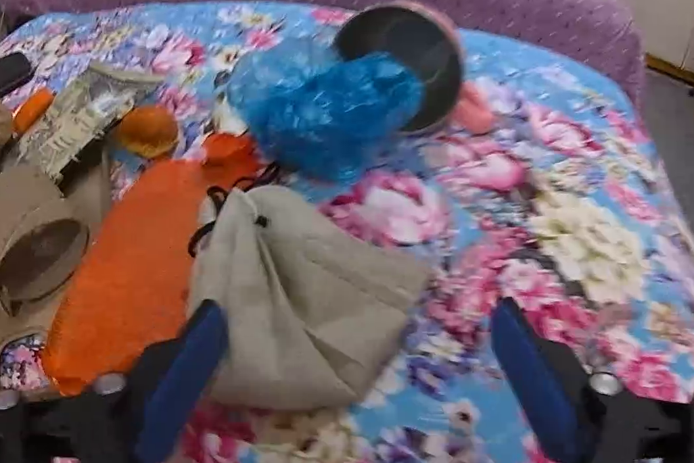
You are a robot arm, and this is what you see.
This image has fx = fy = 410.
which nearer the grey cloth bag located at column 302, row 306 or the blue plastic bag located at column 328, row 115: grey cloth bag
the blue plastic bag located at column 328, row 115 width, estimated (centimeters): 6.2
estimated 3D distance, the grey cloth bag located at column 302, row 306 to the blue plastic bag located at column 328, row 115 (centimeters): 8.3
